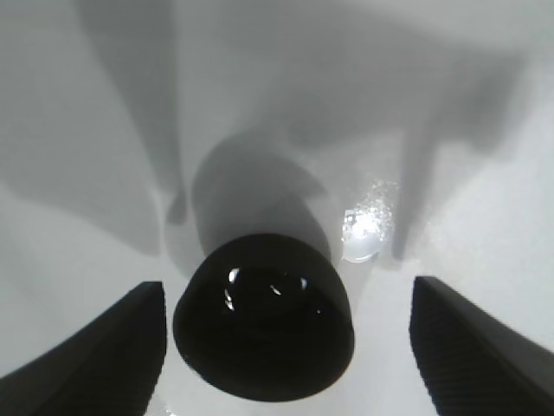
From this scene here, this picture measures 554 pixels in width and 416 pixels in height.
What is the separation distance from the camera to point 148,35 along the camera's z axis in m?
0.13

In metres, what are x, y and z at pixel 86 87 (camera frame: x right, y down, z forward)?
(-0.060, -0.033, 0.137)

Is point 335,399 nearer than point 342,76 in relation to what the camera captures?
No

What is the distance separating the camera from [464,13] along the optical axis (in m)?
0.12

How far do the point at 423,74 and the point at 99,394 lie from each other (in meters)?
0.11

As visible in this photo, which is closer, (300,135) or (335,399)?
(300,135)

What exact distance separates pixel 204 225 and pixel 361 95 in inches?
2.81

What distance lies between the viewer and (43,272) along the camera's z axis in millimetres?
174

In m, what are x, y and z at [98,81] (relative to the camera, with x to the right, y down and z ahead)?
(-0.056, -0.035, 0.136)

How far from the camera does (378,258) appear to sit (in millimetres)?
158

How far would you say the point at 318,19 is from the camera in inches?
4.81

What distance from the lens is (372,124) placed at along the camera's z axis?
13.5 centimetres

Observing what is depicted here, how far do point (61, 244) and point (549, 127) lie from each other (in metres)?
0.17

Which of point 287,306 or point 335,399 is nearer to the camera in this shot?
point 287,306

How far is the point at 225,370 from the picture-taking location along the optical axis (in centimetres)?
13.9

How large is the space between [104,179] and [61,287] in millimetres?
56

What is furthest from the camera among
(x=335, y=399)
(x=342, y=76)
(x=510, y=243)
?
(x=335, y=399)

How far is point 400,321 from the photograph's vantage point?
170 millimetres

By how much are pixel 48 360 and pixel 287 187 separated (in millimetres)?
88

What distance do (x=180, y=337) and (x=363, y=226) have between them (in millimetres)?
71

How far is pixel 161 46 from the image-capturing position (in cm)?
12.9

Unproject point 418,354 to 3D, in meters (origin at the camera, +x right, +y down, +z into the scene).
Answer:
(0.037, 0.042, 0.113)

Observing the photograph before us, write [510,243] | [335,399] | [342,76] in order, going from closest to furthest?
[342,76]
[510,243]
[335,399]
